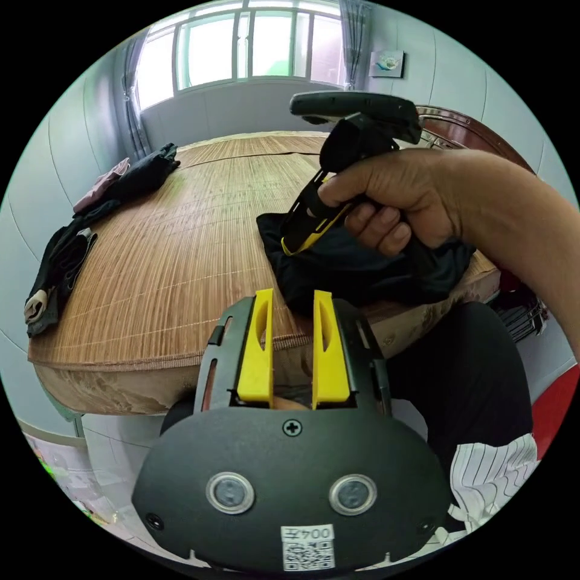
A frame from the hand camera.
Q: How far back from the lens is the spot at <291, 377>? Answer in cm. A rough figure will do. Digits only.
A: 20
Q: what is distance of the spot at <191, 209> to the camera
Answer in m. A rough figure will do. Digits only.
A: 0.30
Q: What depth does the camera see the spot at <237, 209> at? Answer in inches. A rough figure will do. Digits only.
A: 12
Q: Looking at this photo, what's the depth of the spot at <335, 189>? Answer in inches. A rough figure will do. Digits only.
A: 4
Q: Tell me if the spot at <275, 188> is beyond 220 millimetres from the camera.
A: yes
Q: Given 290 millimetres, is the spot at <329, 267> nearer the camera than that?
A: yes
